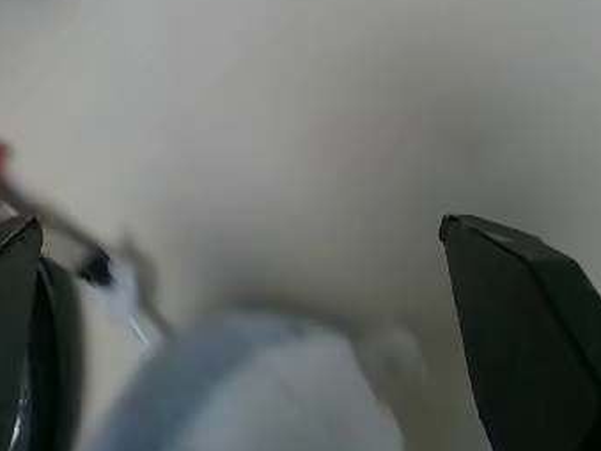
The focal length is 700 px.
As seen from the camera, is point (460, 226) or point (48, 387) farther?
point (48, 387)

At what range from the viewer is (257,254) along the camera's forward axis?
0.659ft

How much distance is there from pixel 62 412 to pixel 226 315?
0.167 feet

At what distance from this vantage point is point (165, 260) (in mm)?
196

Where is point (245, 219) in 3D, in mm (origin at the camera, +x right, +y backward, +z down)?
(-16, -201, -2)

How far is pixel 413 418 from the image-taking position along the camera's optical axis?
0.666 ft

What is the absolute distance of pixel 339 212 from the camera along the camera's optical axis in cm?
20.6

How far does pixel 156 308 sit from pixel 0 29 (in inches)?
3.73

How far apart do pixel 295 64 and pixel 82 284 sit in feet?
0.292

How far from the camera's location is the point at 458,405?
20.5 centimetres

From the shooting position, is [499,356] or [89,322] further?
[89,322]

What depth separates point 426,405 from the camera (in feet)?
0.668

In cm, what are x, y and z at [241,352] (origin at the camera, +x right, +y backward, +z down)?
(-1.6, -18.8, 3.4)

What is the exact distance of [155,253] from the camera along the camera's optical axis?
19.6 centimetres

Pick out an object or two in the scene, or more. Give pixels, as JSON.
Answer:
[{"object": "pouch", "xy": [250, 405]}]

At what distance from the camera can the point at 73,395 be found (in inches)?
7.29

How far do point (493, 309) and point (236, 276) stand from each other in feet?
0.336
